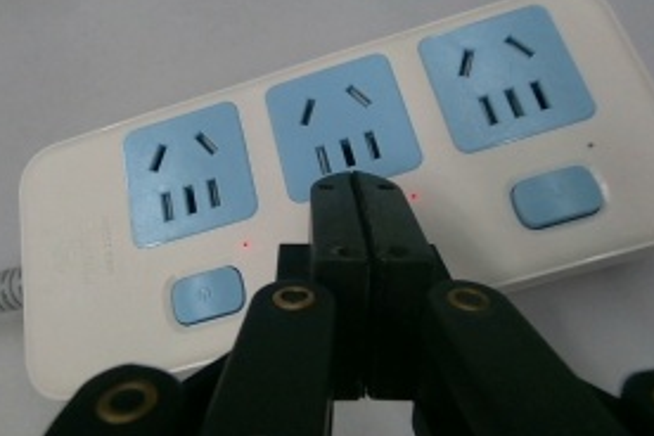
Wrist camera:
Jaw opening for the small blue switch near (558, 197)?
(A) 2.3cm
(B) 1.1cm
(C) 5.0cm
(B)
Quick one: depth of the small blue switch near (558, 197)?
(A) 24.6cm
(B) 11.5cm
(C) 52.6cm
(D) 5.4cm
(B)
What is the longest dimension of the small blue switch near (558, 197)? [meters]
0.019m
